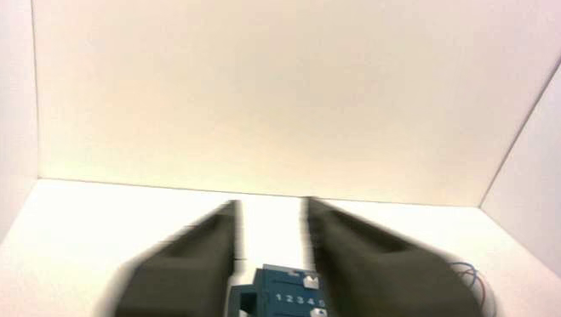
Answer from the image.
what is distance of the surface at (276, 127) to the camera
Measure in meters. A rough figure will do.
around 0.79 m
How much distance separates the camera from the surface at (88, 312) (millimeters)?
around 496 mm
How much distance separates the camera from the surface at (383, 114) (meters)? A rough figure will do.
around 0.82 m
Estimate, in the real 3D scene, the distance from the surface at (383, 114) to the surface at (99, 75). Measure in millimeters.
around 589 mm
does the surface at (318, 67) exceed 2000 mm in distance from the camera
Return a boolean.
false
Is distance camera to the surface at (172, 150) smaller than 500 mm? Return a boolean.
false
